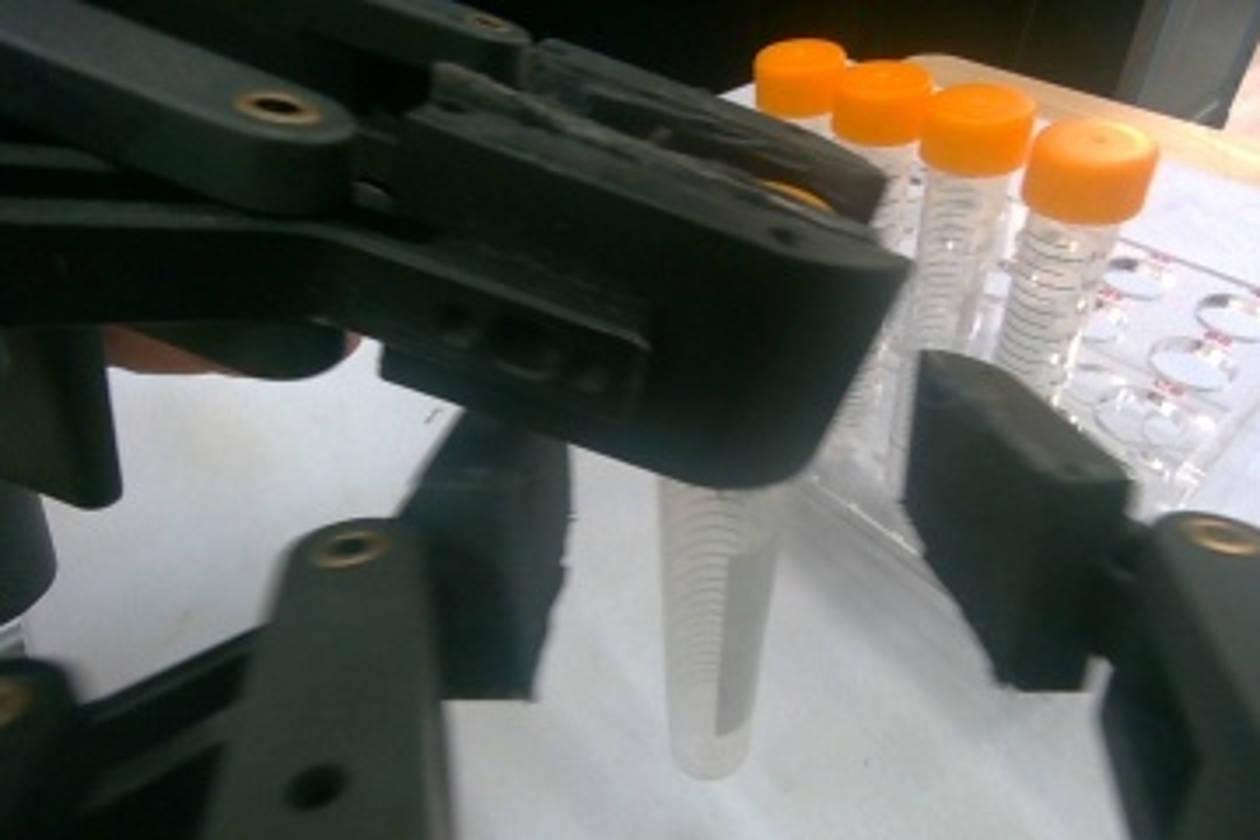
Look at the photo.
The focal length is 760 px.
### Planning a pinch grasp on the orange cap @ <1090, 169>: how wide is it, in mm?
19 millimetres

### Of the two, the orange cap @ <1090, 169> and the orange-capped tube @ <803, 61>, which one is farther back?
The orange-capped tube

